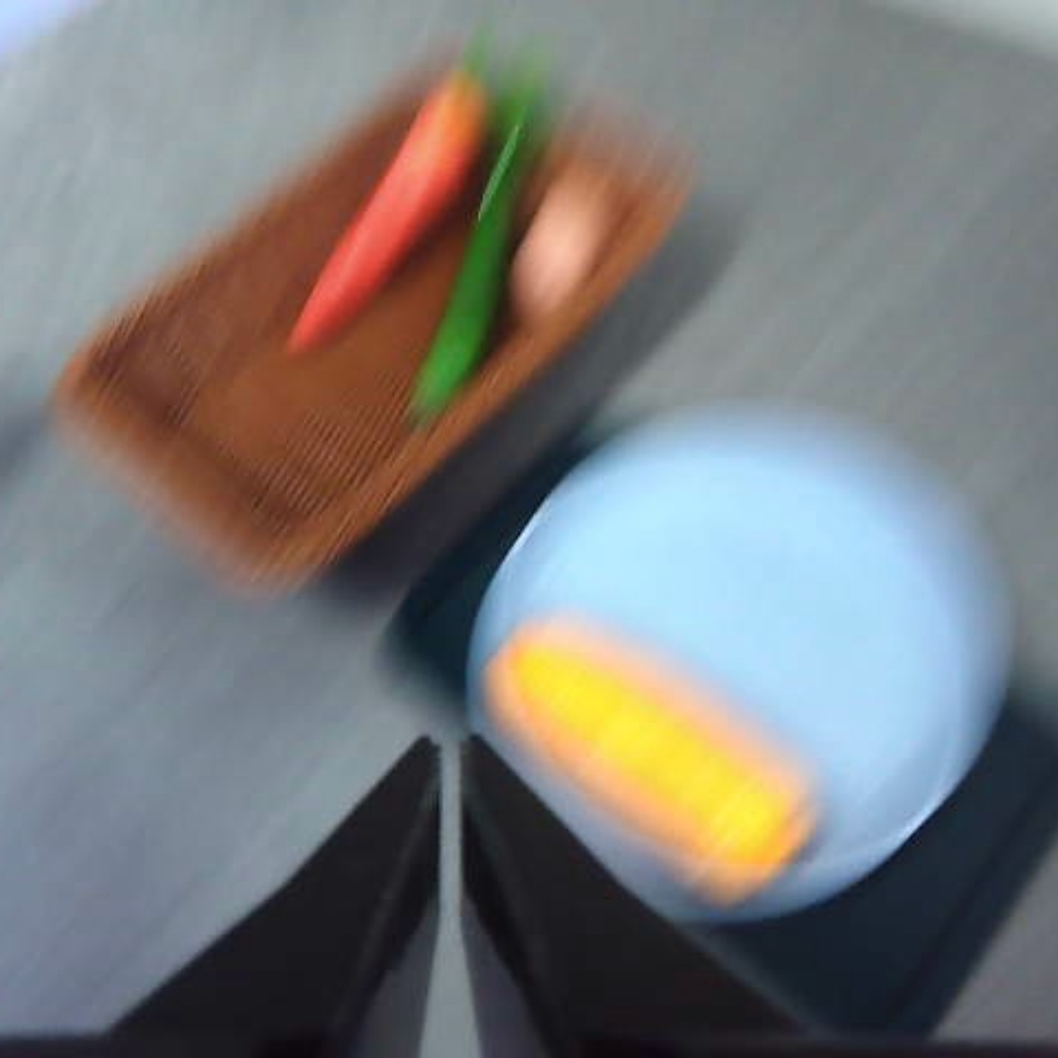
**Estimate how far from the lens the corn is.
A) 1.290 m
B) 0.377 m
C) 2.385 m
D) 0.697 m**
B) 0.377 m

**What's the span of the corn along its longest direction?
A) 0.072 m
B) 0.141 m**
B) 0.141 m

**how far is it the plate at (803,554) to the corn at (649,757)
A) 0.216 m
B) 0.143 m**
B) 0.143 m

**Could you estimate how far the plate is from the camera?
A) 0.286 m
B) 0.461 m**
B) 0.461 m

